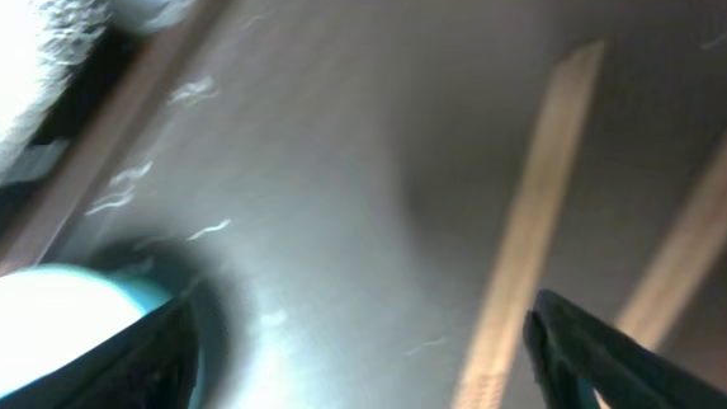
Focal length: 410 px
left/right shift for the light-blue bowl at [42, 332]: 14.9cm to the left
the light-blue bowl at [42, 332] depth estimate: 19.3cm
